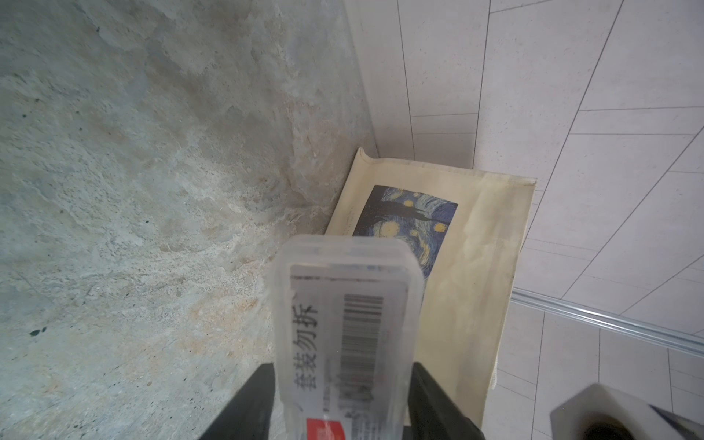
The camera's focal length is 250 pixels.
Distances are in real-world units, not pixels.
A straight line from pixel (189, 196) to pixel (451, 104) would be 44 centimetres long.
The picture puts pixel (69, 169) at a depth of 16 centimetres.
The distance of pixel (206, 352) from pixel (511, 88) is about 55 centimetres.
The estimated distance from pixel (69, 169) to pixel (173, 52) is 11 centimetres.
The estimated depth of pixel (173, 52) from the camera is 20 centimetres.
